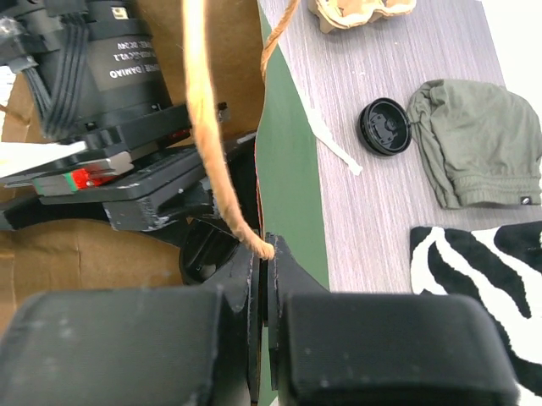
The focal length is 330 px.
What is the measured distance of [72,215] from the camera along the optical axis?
0.177 metres

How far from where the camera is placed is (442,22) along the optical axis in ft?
2.213

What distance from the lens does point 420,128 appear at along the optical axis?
55.5cm

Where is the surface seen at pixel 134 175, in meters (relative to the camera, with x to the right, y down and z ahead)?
(-0.050, -0.010, 0.120)

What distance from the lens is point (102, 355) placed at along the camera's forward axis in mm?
31

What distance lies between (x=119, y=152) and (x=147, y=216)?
1.15 inches

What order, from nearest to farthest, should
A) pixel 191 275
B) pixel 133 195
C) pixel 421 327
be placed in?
1. pixel 421 327
2. pixel 133 195
3. pixel 191 275

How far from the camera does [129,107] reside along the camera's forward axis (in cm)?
14.2

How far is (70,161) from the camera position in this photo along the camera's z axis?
12.3cm

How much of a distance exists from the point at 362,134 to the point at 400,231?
16.2 cm

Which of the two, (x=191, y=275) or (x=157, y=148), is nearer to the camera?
(x=157, y=148)

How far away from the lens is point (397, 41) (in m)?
0.612

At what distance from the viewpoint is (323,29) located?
0.547 m

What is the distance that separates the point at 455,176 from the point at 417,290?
0.201 metres

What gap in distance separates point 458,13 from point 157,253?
2.607ft

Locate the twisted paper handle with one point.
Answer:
[208, 128]

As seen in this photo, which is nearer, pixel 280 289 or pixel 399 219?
pixel 280 289

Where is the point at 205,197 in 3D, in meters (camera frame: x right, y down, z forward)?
(-0.028, -0.002, 0.141)
